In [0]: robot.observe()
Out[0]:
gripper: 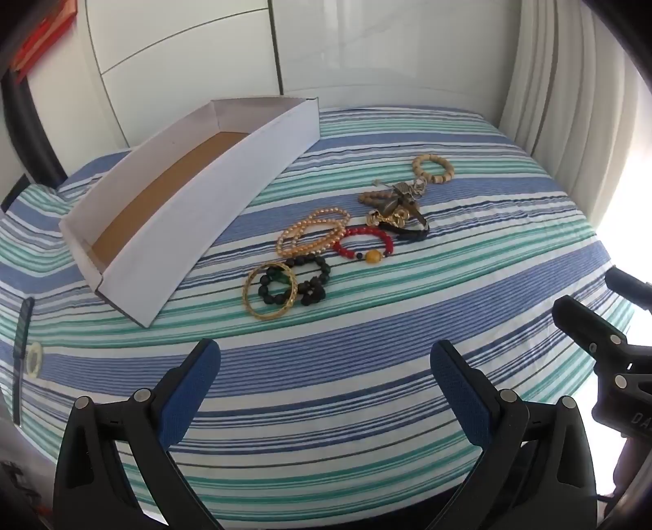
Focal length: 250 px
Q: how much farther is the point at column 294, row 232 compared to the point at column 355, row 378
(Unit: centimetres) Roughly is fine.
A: 11
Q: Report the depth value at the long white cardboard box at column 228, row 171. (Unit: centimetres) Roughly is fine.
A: 31
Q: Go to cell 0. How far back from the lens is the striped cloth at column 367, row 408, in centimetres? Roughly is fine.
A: 21
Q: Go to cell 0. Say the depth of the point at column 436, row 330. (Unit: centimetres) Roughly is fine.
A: 25
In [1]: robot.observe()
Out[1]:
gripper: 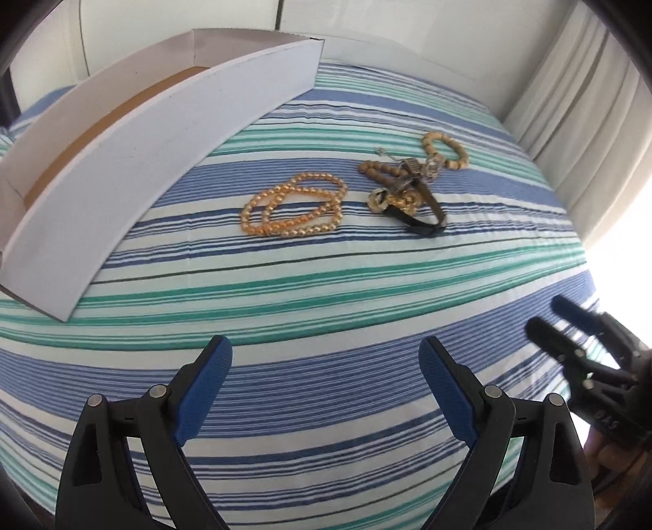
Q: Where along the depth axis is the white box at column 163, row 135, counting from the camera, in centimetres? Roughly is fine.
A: 17
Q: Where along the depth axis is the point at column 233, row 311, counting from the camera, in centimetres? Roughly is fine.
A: 18
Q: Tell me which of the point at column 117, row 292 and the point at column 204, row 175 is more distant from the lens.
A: point at column 204, row 175
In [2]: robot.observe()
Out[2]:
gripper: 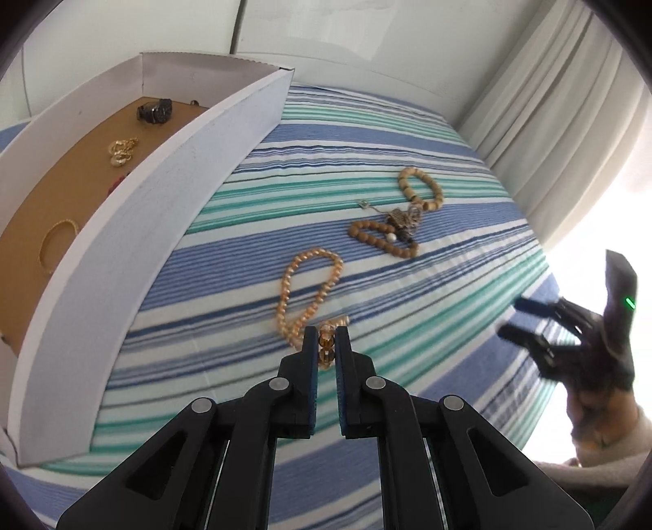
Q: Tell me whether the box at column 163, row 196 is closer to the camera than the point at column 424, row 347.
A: yep
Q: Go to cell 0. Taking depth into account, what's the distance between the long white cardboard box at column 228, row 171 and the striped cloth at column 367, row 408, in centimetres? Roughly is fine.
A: 33
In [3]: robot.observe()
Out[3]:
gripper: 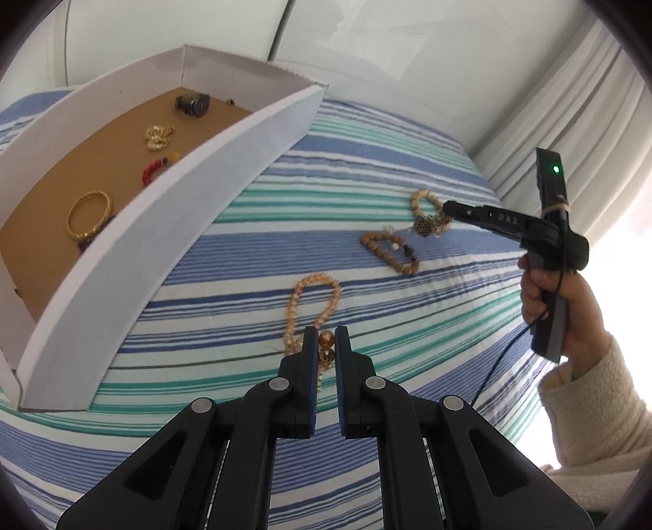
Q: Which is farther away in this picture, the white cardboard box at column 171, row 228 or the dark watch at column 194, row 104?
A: dark watch
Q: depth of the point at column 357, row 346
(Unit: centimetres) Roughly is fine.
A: 24
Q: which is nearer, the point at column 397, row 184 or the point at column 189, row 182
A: point at column 189, row 182
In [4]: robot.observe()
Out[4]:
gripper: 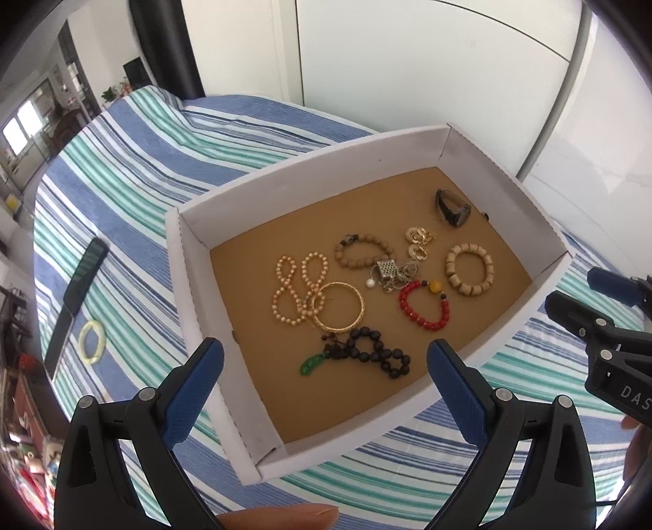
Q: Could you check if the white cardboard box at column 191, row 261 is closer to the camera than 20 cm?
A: nope
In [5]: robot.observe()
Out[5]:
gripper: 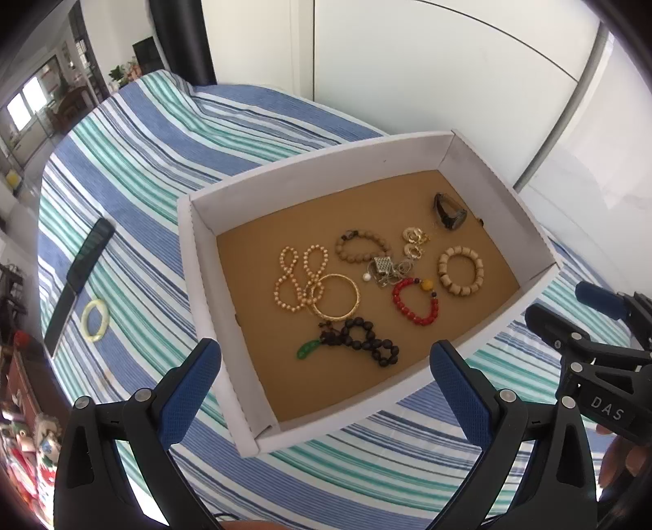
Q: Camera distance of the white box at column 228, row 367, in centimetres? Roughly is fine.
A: 21
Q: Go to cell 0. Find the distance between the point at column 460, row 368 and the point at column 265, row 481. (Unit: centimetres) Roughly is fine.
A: 21
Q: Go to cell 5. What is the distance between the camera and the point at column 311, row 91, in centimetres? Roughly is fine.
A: 49
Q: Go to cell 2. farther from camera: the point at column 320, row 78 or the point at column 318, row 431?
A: point at column 320, row 78
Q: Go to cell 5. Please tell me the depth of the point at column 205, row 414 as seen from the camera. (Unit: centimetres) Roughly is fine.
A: 27
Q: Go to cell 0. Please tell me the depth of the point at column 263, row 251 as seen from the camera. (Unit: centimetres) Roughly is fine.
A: 32
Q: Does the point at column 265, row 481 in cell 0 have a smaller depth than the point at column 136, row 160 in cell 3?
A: yep
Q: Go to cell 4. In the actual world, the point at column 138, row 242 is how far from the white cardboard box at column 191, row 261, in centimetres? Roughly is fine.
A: 23
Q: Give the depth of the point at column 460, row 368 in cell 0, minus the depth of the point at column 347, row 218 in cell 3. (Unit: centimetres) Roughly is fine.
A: -24
